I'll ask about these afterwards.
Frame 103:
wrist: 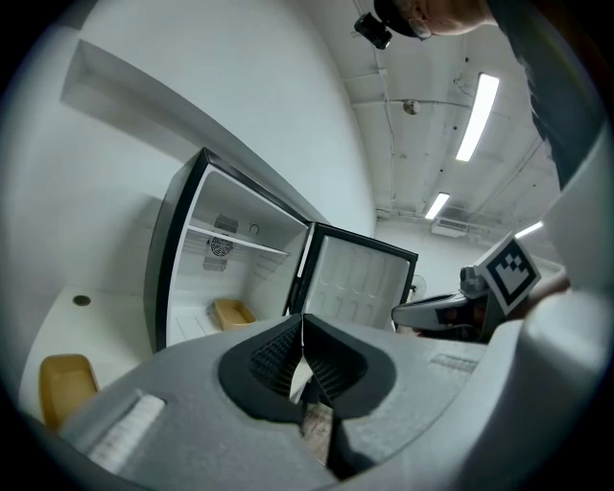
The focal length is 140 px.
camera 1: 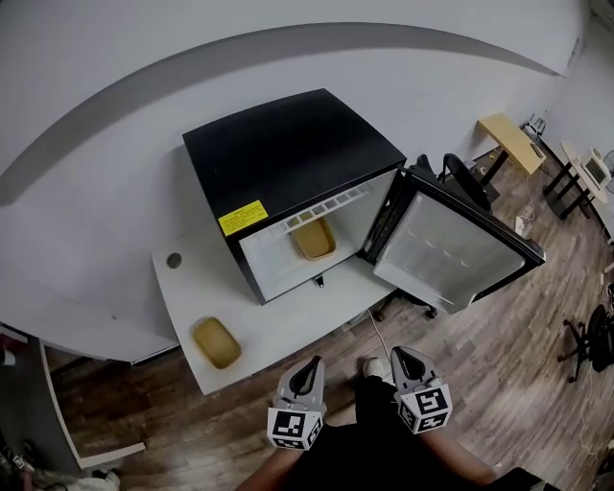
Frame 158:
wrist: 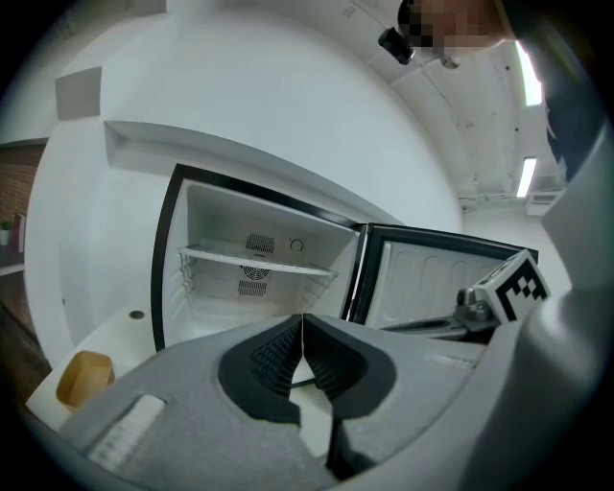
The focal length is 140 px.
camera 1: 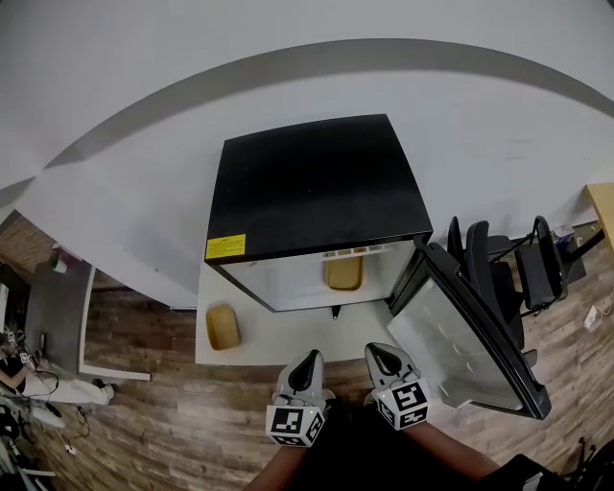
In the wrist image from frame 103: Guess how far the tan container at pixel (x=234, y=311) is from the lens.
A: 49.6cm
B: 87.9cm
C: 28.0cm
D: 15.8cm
A
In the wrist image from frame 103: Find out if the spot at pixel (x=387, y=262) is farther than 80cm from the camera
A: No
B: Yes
A
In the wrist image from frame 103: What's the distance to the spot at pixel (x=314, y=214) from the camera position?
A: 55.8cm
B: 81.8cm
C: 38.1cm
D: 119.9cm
D
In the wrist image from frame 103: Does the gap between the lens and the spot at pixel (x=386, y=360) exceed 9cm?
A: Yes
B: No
B
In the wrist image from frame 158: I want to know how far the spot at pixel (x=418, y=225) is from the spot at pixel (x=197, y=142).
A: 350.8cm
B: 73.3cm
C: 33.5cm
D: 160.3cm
D
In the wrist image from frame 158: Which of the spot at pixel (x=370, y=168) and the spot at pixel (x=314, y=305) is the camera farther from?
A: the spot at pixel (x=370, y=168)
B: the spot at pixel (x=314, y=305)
A
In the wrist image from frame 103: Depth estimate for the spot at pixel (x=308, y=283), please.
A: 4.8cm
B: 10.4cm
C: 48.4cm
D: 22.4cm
C
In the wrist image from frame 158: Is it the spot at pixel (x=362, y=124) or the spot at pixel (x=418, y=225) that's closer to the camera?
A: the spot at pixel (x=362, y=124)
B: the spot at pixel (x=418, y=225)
A
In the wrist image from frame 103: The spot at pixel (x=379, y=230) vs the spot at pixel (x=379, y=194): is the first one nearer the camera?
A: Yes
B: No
B
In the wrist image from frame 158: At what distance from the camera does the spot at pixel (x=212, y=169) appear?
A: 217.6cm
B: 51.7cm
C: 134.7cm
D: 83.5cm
B
